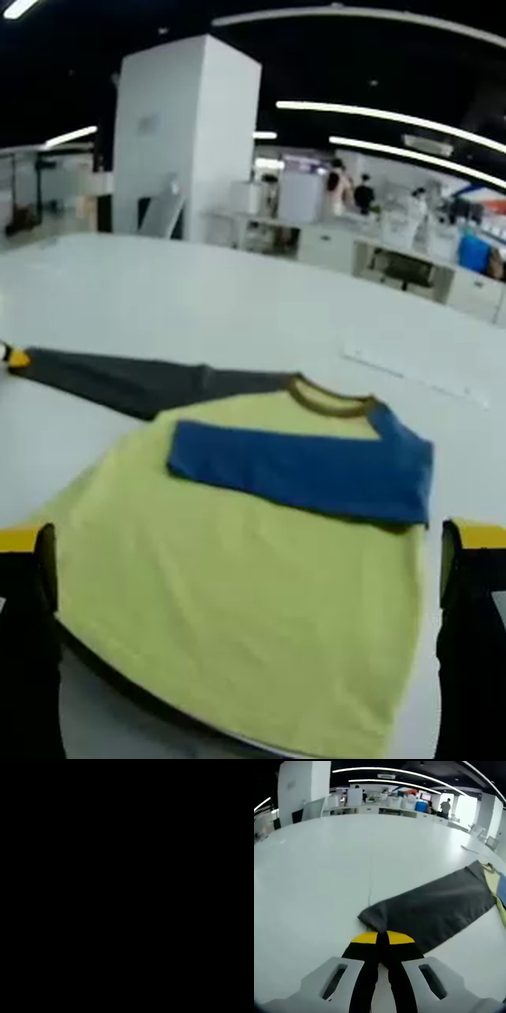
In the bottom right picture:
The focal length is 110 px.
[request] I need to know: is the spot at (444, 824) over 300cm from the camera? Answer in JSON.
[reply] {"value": false}
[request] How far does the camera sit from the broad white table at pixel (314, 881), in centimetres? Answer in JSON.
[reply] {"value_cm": 17.7}
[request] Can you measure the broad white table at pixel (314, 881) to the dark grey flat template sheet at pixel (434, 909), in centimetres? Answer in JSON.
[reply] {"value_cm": 20.6}
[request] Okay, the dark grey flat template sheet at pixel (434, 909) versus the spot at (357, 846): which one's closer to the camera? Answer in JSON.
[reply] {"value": "dark grey flat template sheet at pixel (434, 909)"}
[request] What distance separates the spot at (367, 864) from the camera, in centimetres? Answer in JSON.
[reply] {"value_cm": 22.2}
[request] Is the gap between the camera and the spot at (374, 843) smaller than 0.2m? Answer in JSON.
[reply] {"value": false}
